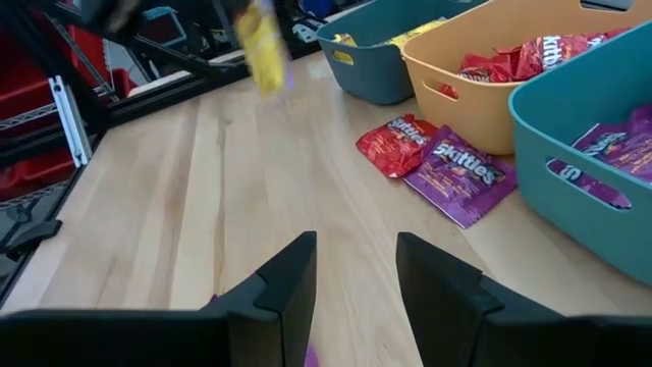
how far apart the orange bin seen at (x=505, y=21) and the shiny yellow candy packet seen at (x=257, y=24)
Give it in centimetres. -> 28.0 centimetres
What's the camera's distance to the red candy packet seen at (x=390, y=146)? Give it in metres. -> 0.328 metres
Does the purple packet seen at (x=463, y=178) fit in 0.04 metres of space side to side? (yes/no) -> no
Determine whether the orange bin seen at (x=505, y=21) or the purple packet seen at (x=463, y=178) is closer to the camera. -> the purple packet
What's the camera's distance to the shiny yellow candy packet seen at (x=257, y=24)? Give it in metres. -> 0.254 metres
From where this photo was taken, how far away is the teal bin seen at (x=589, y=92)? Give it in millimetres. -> 247 millimetres
